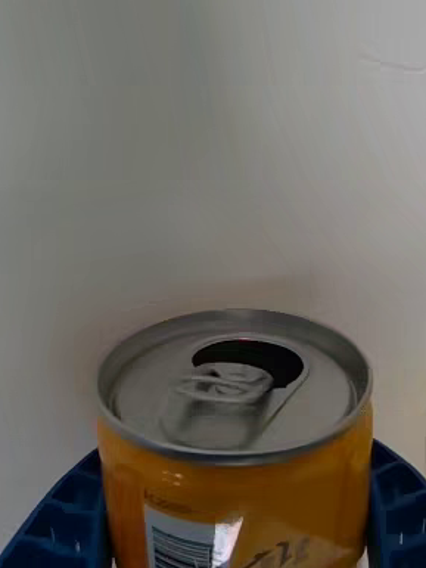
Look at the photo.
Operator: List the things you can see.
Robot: A drinks can, blue gripper fingers, a pale surface
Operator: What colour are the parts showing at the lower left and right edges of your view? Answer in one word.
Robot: Blue
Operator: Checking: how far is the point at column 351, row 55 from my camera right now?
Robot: about 14 centimeters
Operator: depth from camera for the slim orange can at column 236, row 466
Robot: about 9 centimeters
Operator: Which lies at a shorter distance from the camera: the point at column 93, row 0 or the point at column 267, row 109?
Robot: the point at column 93, row 0
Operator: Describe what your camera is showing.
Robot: An opened orange drinks can with a silver top sits between blue gripper fingers, in front of a plain pale surface.
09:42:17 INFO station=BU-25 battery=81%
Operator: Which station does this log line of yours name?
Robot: Station BU-25
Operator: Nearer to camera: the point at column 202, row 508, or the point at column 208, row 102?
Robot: the point at column 202, row 508
